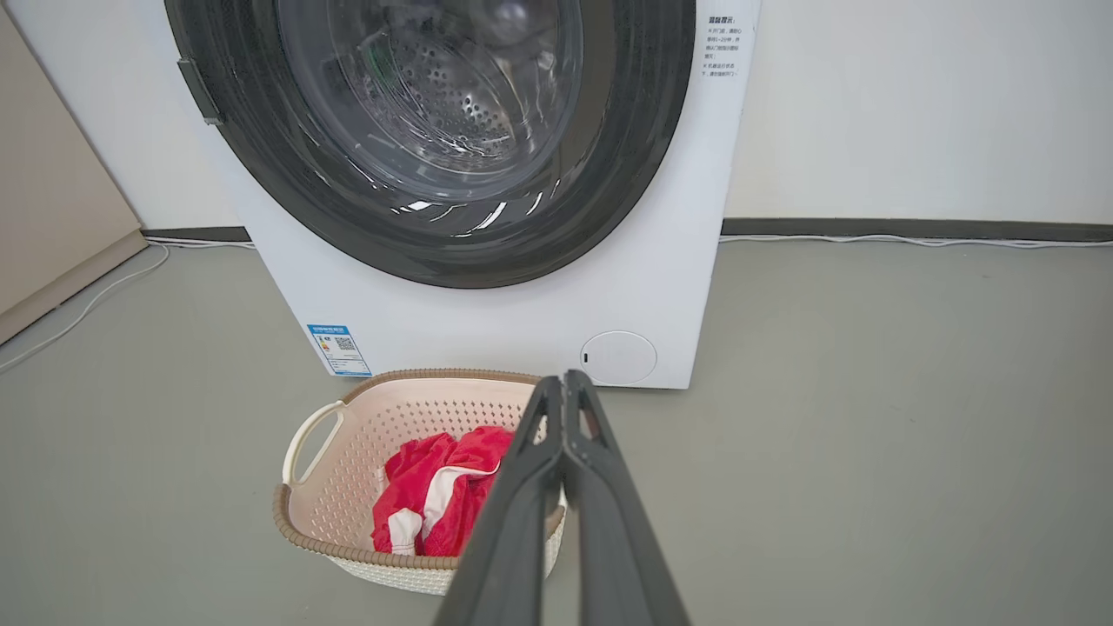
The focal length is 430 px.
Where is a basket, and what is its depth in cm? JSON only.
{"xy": [419, 402], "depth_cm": 54.6}
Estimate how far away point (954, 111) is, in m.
0.794
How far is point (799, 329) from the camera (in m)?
0.729
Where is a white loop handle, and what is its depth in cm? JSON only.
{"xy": [334, 407], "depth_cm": 48.3}
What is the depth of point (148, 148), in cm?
107.2
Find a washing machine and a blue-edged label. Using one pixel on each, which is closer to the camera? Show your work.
Washing machine: at (469, 149), depth ~ 48.2 cm
Blue-edged label: at (334, 340), depth ~ 66.1 cm
Depths: 48.2 < 66.1
Closer to the camera: washing machine
